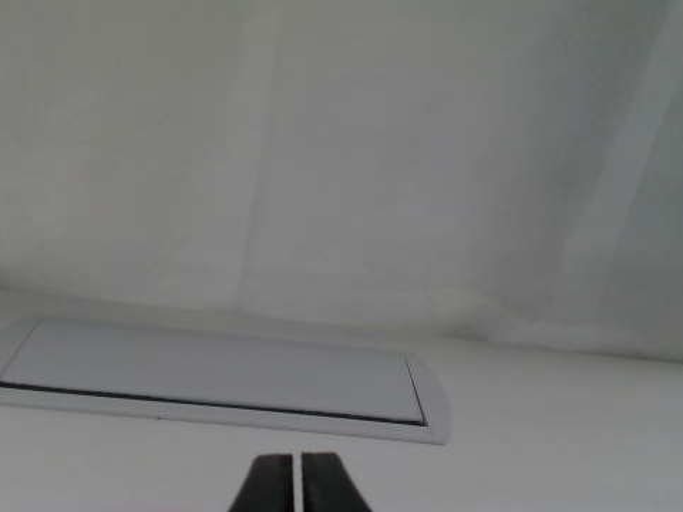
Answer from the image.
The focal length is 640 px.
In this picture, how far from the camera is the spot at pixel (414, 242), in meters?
0.549
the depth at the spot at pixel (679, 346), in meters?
0.615
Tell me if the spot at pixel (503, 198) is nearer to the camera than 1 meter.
Yes.
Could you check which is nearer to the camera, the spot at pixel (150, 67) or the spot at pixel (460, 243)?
spot at pixel (150, 67)
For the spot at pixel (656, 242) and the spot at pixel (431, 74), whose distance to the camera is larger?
spot at pixel (656, 242)
